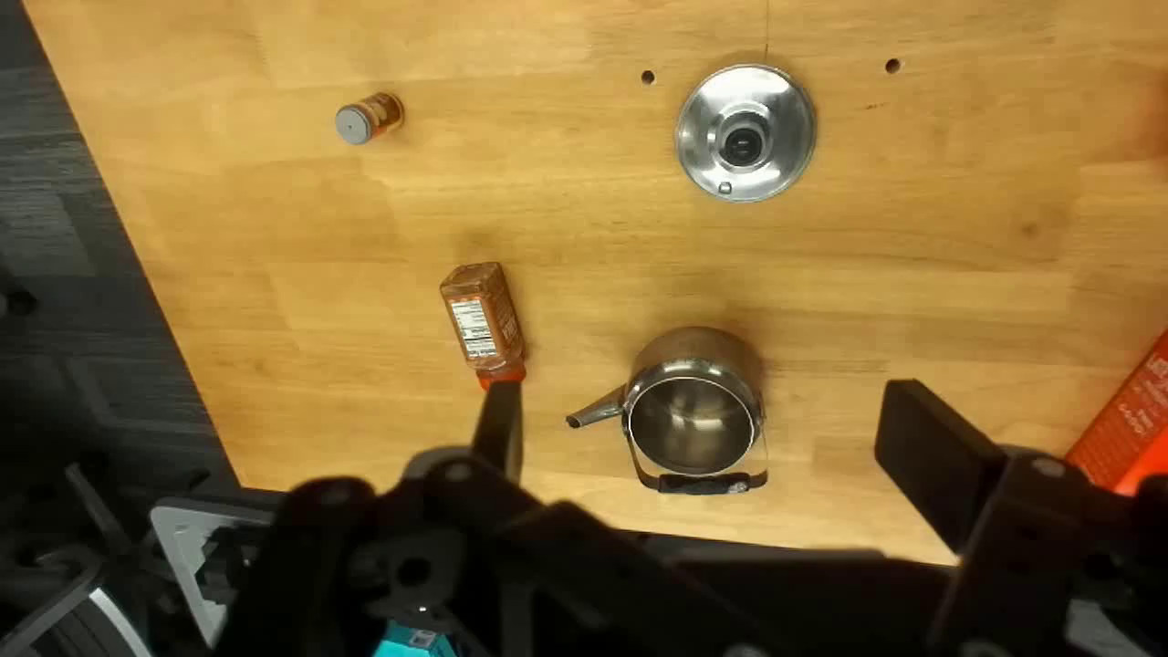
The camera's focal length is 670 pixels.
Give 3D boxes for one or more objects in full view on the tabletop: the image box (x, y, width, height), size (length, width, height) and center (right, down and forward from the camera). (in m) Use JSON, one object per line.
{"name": "metal pot lid", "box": [675, 65, 141, 138], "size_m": [0.091, 0.089, 0.025], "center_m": [0.112, -0.134, 0.465]}
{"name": "small spice jar", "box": [336, 93, 67, 52], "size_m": [0.027, 0.026, 0.057], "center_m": [-0.158, -0.160, 0.505]}
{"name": "metal kettle", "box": [567, 327, 199, 167], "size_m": [0.171, 0.151, 0.079], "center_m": [0.075, 0.085, 0.572]}

